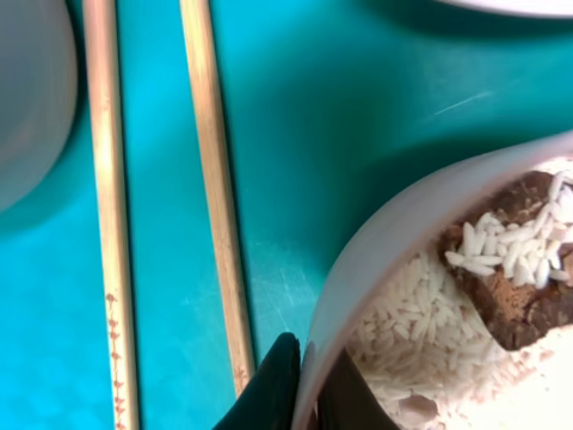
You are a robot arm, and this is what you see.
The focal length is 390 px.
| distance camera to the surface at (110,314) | 13.1 centimeters |
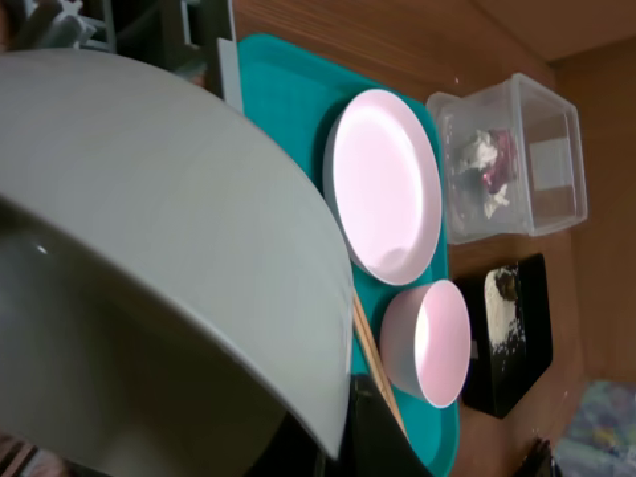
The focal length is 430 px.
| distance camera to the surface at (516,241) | 72.2 centimeters |
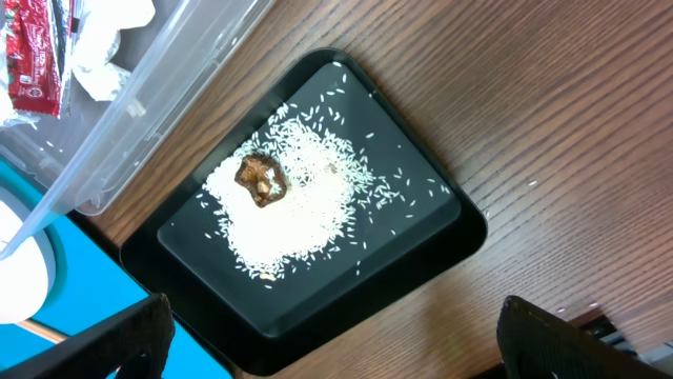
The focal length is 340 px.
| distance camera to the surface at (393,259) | 30.8 centimeters |
